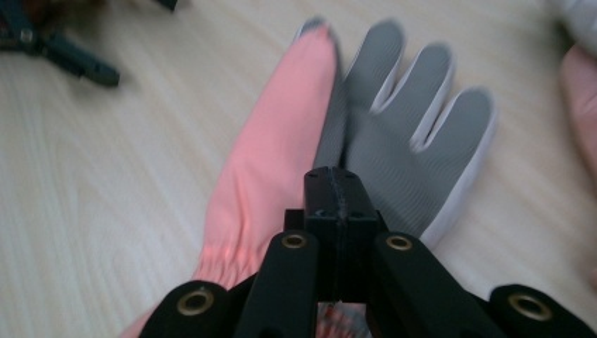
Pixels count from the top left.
Is the surface at <57, 235> nearer to the camera than the surface at <124, 73>, or the other way round?
Answer: I'd say the surface at <57, 235>.
In this picture, how far from the camera is the surface at <340, 237>?
Answer: Close to 7.8 centimeters.
Looking at this photo, is the surface at <59, 261> or the surface at <523, 266> farther from where the picture was taken?
Answer: The surface at <59, 261>, I'd say.
Depth estimate for the surface at <390, 165>, please.
Answer: Close to 14.7 centimeters.
Tell me if the surface at <513, 176> is nearer to the camera than 20 centimeters. Reply YES or NO.
Answer: YES.
distance from the surface at <340, 237> to the surface at <59, 261>?
Answer: 16.8 centimeters or so.
